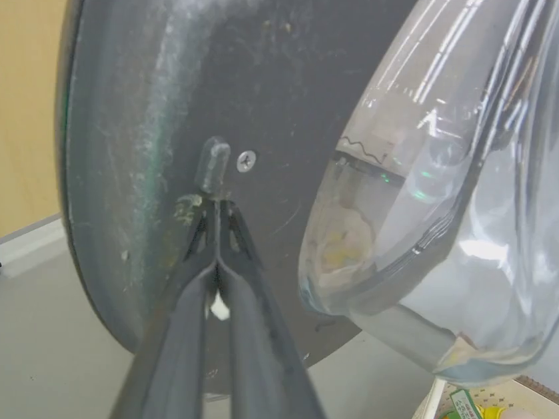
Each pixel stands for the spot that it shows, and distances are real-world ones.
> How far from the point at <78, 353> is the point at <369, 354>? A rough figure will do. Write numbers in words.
Fifty-four centimetres
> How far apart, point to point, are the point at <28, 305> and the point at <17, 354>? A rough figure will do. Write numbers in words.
Eleven centimetres
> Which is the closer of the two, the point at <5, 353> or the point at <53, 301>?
The point at <5, 353>
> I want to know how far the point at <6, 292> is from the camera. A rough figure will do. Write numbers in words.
Sixty-one centimetres
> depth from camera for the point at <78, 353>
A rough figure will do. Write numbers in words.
Fifty-five centimetres
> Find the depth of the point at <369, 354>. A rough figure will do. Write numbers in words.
Sixty-five centimetres
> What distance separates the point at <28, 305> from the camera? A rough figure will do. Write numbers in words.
Sixty centimetres
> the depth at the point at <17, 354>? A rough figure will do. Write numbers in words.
Fifty-two centimetres
